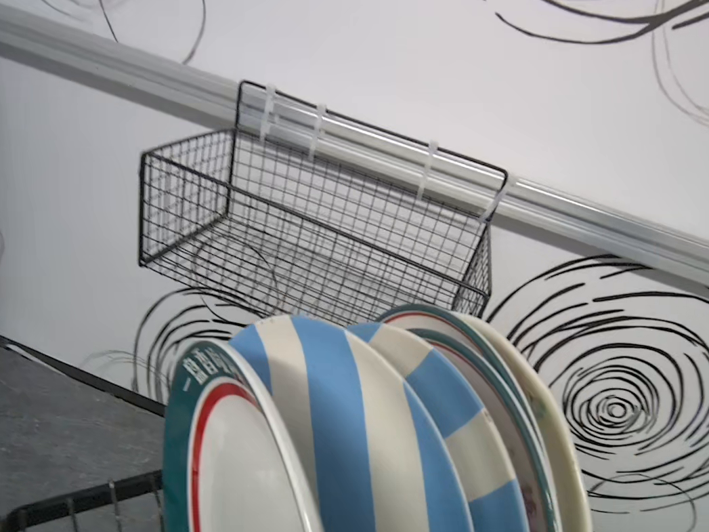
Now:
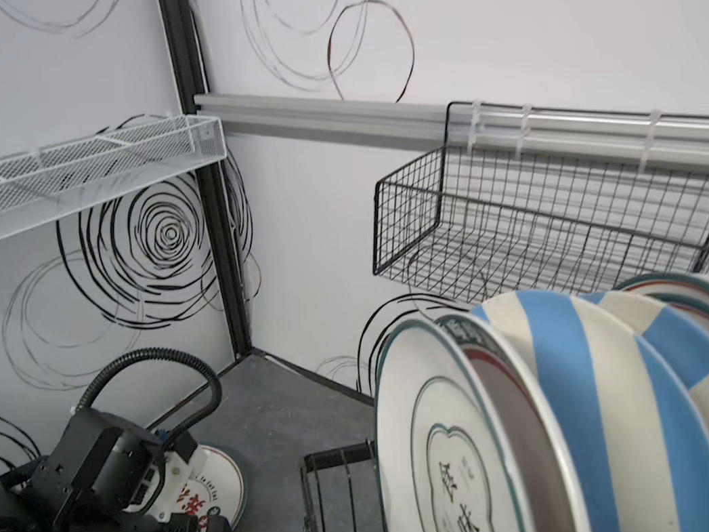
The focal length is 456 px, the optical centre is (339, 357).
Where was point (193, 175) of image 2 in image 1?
out of view
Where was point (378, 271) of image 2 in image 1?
[145, 262]
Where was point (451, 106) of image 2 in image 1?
[243, 85]
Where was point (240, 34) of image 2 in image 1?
out of view
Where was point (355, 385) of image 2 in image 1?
[131, 384]
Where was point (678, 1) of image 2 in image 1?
[455, 44]
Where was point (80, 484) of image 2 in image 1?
moved
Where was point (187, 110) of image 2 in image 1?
out of view
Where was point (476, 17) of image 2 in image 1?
out of view
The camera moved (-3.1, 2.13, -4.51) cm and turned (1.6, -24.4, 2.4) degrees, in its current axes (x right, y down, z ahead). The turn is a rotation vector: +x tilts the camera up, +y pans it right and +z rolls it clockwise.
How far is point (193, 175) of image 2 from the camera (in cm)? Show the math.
Same point in image 1: out of view, so can't triangulate
Depth by eye: about 75.5 cm
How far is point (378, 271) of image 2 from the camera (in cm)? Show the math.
Same point in image 1: (145, 262)
Lens distortion: small
Without the rotation = (145, 262) rotated by (-1.6, 24.4, -2.4) degrees = (347, 286)
Disparity in x = 347 - 378 = -31 px
Pixels from centre = 347 - 339 = 8 px
Depth = (focal length * move right - pixels from centre * move ahead) / disparity = (456 * (-3.1) - 8 * (-4.51)) / (-31) = (-1413.6 - (-36.08)) / (-31) = -1377.52 / (-31) = 44.4 cm
